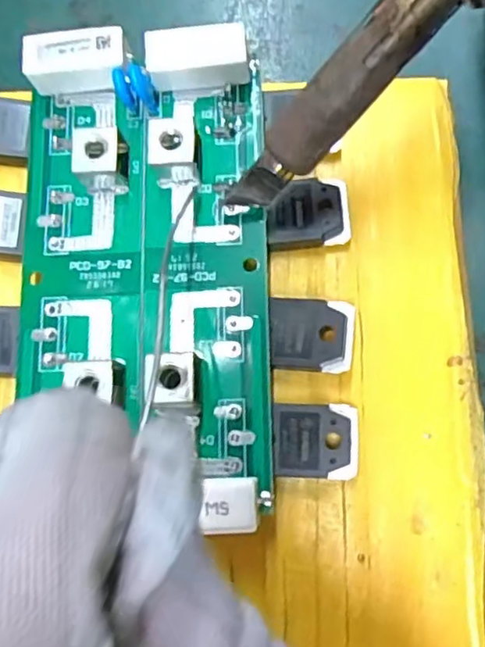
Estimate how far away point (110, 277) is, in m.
0.126
